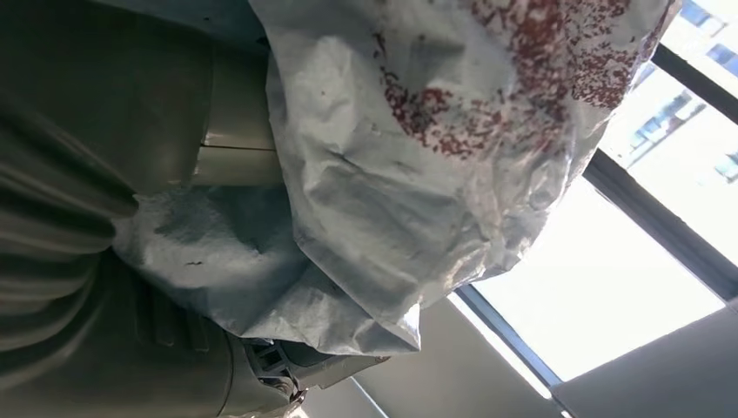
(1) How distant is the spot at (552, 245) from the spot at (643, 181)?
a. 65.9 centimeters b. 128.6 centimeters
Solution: a
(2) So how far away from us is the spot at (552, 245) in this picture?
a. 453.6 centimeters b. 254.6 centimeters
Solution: b
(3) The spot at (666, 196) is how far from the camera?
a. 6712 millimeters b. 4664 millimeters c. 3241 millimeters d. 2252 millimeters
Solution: d
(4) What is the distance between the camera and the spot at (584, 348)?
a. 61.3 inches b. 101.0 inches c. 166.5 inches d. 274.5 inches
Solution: b
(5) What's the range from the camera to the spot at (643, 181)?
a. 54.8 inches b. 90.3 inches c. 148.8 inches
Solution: b
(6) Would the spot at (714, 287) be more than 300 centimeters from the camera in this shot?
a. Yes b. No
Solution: b
